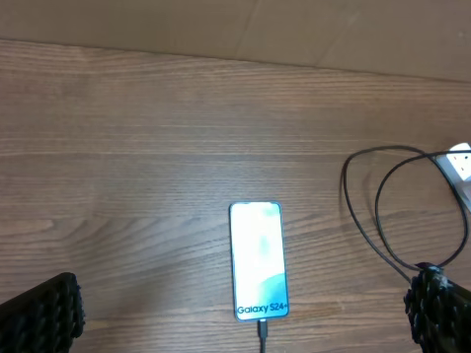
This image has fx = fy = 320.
- the phone at [260, 278] length estimate (millimetres): 158
- the phone at [260, 278] width (millimetres): 72
